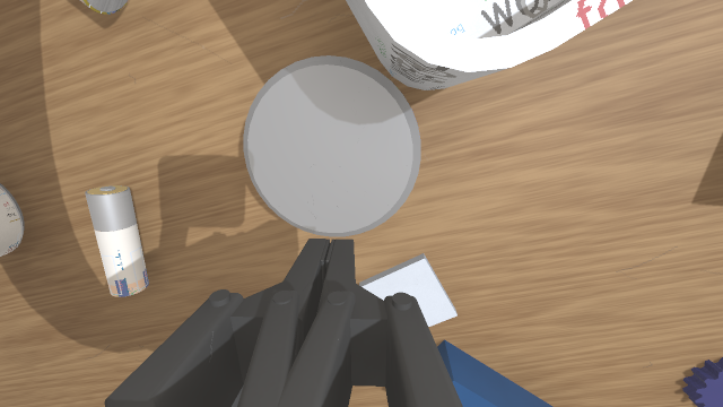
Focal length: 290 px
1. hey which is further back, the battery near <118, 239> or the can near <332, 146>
The battery
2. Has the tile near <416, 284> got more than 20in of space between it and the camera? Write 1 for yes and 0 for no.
0
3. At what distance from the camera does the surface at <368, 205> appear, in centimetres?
About 14.1cm
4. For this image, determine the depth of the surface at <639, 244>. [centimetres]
About 17.0cm
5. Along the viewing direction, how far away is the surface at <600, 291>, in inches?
About 7.2in
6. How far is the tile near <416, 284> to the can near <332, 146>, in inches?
About 4.1in
